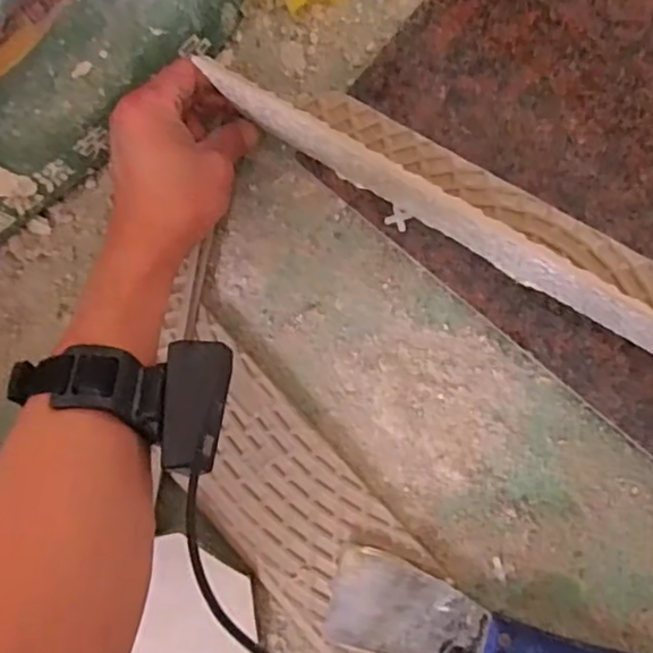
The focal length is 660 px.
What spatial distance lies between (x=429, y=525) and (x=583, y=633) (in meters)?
0.12

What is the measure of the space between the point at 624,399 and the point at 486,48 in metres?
0.26

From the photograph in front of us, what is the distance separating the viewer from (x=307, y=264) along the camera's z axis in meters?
0.48

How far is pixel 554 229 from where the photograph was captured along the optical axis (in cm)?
42.0

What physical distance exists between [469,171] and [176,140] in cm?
19.1

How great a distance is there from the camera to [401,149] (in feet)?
1.46

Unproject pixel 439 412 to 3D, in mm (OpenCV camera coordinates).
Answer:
(80, 58, 456)

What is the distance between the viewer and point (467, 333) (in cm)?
45.4

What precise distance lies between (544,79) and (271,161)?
0.665 ft

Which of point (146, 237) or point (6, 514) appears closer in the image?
point (6, 514)

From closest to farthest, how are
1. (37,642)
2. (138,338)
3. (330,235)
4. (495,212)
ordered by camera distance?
(37,642)
(138,338)
(495,212)
(330,235)

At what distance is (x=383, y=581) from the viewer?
0.44m

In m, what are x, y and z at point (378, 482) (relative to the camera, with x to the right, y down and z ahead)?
(0.038, 0.106, 0.464)

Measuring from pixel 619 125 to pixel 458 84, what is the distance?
0.370 feet

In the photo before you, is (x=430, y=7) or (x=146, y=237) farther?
(x=430, y=7)

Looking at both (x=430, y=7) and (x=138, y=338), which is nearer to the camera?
(x=138, y=338)

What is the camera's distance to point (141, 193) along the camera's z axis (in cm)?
39.3

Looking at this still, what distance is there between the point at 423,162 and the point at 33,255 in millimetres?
309

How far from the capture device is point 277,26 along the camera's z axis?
49.4 centimetres

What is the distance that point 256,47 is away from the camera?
0.49m

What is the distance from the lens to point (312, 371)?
478mm

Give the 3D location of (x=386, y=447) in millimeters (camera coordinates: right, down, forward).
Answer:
(43, 82, 459)

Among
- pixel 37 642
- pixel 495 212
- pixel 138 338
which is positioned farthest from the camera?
pixel 495 212
